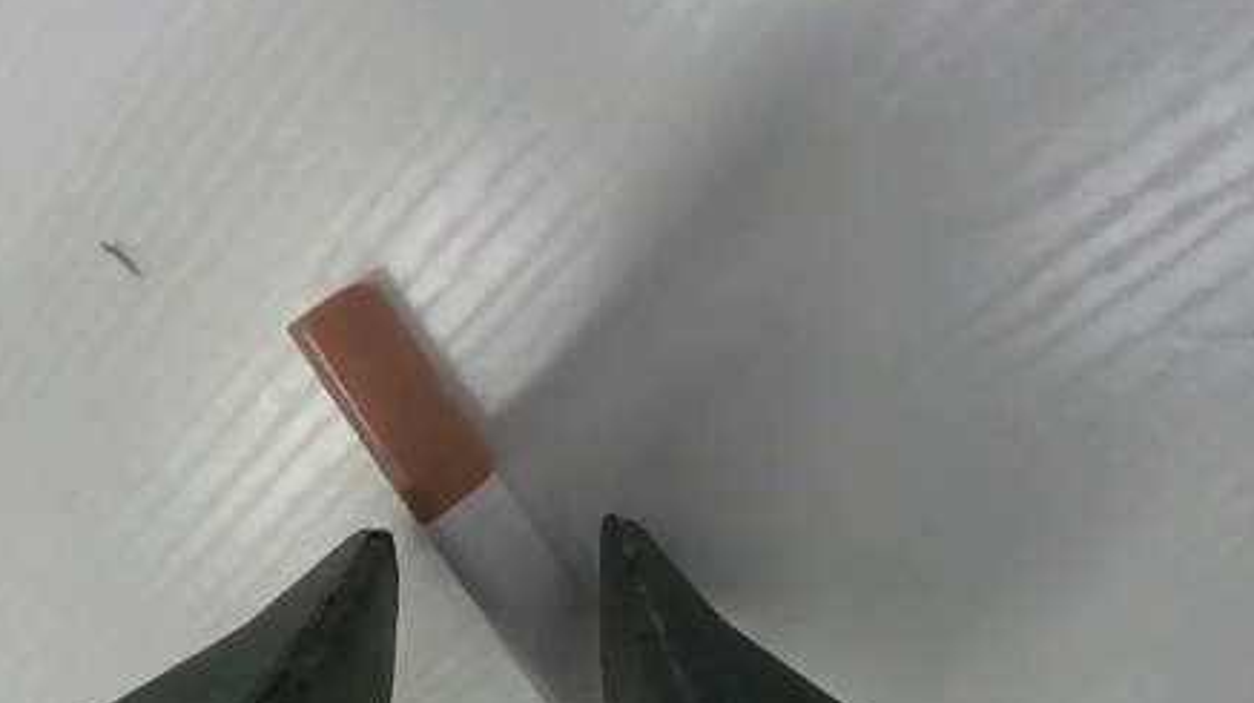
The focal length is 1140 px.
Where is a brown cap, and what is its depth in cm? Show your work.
Pixel: (431, 454)
Endpoints: (327, 301), (462, 498)
Apparent size = √((462 - 327)² + (498 - 301)²) = 239 px
Real size ≈ 3.0 cm
Depth = focal length · real size / apparent size = 1140 · 3.0 / 239 = 14.3 cm
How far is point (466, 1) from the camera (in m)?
0.128
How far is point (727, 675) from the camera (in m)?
0.093
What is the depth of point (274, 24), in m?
0.135
